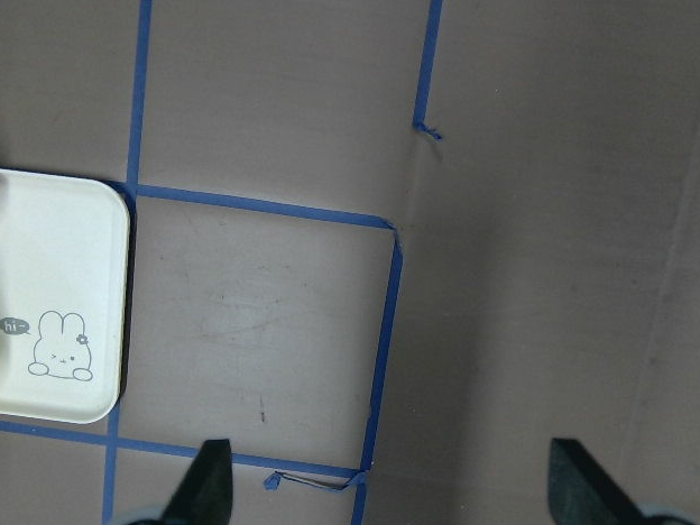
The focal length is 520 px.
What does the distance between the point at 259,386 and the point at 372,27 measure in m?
0.33

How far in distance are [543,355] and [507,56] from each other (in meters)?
0.26

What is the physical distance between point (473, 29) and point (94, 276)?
39.3 centimetres

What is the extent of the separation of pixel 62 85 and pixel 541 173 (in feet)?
1.37

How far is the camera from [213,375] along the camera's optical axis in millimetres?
482

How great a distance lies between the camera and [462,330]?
471mm

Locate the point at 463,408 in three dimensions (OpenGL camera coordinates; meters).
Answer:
(0.106, -0.136, -0.482)

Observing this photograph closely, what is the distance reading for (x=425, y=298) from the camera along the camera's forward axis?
1.534 feet

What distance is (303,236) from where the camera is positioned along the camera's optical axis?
461mm

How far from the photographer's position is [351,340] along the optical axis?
47.4 cm

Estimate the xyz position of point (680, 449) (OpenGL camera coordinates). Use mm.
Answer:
(311, -176, -484)

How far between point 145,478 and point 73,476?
0.07 m

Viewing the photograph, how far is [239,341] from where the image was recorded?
18.76 inches

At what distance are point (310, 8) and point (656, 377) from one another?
0.45 m

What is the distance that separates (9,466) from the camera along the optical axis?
49.9 centimetres

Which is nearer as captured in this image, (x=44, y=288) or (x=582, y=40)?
(x=582, y=40)

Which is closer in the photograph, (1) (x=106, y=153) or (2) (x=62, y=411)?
(1) (x=106, y=153)

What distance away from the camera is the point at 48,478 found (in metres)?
0.50

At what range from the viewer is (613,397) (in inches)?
18.82

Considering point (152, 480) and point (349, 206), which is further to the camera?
point (152, 480)

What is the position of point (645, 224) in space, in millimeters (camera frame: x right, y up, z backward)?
(260, 33, -455)
